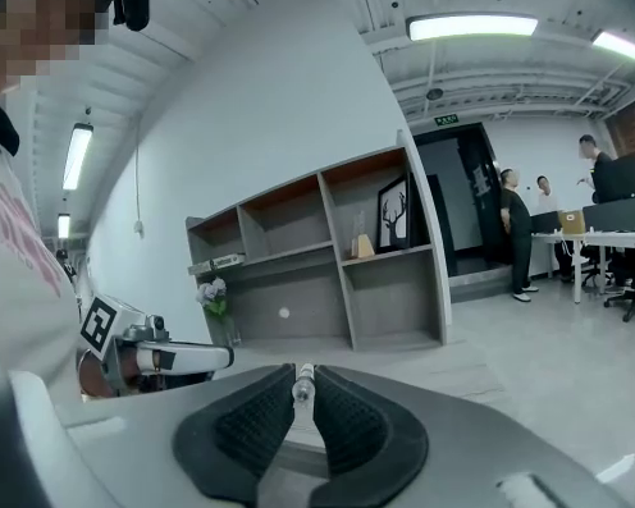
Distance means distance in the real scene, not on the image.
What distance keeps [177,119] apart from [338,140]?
128.3cm

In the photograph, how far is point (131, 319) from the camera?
0.187 m

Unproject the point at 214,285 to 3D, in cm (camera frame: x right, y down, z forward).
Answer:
(-37.9, 11.5, 64.9)

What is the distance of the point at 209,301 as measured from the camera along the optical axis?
0.673m

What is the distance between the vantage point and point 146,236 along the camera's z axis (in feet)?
4.162

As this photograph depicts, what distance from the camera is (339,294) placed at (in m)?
0.687

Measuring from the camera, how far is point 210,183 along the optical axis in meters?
0.927

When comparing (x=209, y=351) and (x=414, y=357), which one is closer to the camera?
(x=209, y=351)

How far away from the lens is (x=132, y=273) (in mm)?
1453

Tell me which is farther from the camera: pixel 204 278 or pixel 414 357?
pixel 204 278

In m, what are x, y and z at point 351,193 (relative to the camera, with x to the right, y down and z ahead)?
(0.117, -0.207, 0.655)

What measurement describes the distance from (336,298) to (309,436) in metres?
0.473

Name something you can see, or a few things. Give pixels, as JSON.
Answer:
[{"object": "pen", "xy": [301, 390]}]

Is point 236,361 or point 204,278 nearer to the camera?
point 236,361

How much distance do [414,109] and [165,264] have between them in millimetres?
3584

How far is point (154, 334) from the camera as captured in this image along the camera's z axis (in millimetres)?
192

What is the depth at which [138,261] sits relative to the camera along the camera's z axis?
1.364 m

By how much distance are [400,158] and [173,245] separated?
52.97 inches
